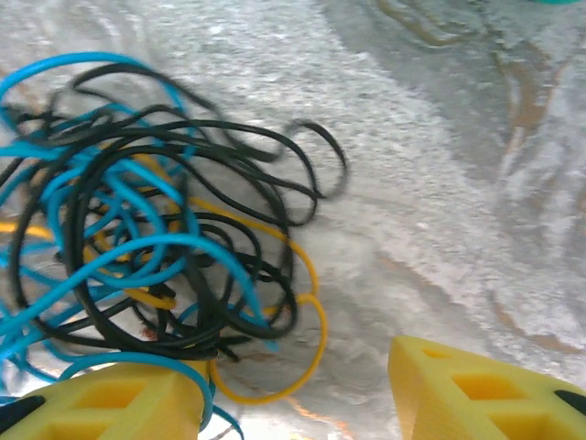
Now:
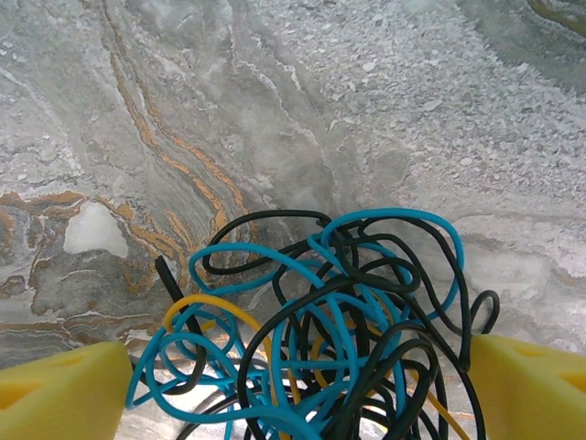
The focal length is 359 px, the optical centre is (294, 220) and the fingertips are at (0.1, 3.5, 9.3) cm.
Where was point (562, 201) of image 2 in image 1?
[389, 186]
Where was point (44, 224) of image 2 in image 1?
out of view
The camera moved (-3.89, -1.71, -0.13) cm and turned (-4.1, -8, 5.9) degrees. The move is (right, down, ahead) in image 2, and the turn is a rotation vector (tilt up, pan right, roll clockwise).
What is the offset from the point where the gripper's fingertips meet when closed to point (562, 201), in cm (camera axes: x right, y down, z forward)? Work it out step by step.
In image 1: (389, 186)
Lens distortion: small
Without the rotation = (389, 186) rotated by (4.1, 8, -5.9) degrees = (441, 145)
Shift in x = 441 − 562 = -121 px
Pixels from centre = 441 − 294 = 147 px
Depth = (focal length × move right − pixels from centre × move ahead) / shift = (359 × (-3.89) − 147 × (-0.13)) / (-121) = (-1396.51 − (-19.11)) / (-121) = -1377.4 / (-121) = 11.4 cm
Right of the camera = (x − centre x) × depth / focal length = (562 − 294) × 11.4 / 359 = 8.5 cm
Down from the camera = (y − centre y) × depth / focal length = (201 − 220) × 11.4 / 359 = -0.6 cm
From the fingertips = (right, down, depth) − fingertips = (8.5, -0.6, 11.4) − (0.1, 3.5, 9.3) = (8.4, -4.1, 2.1) cm
Between the fingers? no
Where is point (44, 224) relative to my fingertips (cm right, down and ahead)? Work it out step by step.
In image 1: out of view, so can't triangulate
Depth ≈ 11.6 cm
Right of the camera = (x − centre x) × depth / focal length = (44 − 294) × 11.6 / 359 = -8.1 cm
Down from the camera = (y − centre y) × depth / focal length = (224 − 220) × 11.6 / 359 = 0.1 cm
From the fingertips = (right, down, depth) − fingertips = (-8.1, 0.1, 11.6) − (0.1, 3.5, 9.3) = (-8.2, -3.4, 2.3) cm
Between the fingers? no
